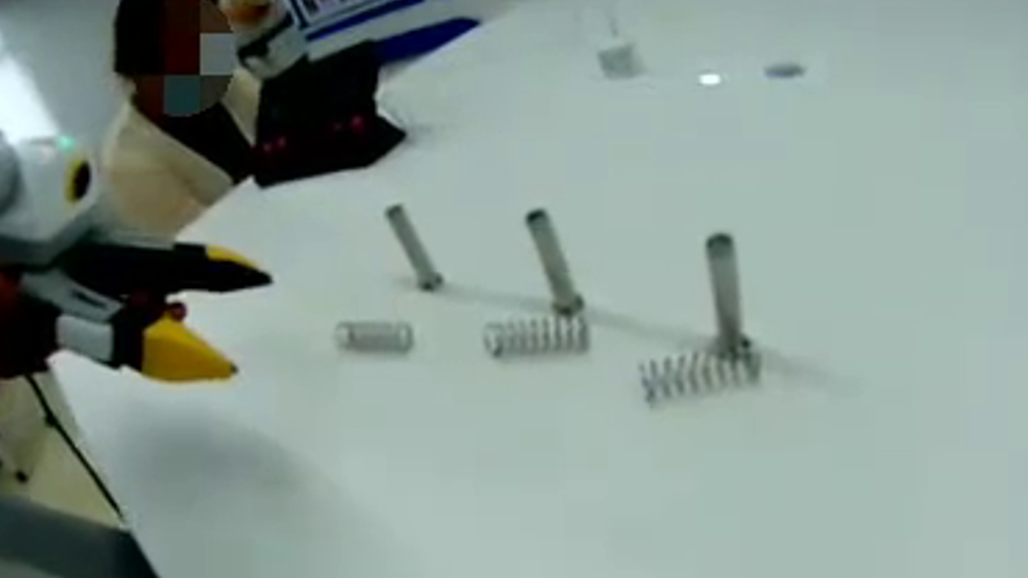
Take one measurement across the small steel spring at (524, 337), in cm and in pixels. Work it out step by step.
Actual size ~ 5.2 cm
Edges: (484, 340), (587, 333)
Apparent size = sqrt((587 - 484)**2 + (340 - 333)**2) = 103 px
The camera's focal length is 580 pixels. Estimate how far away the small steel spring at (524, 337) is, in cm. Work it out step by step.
Distance from the camera = focal length * actual size / apparent size = 580 * 5.2 / 103 = 29.3 cm
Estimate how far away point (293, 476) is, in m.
0.282
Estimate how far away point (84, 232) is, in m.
0.282
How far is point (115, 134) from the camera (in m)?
0.840
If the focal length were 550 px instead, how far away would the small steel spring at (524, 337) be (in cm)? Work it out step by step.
Distance from the camera = focal length * actual size / apparent size = 550 * 5.2 / 103 = 27.8 cm
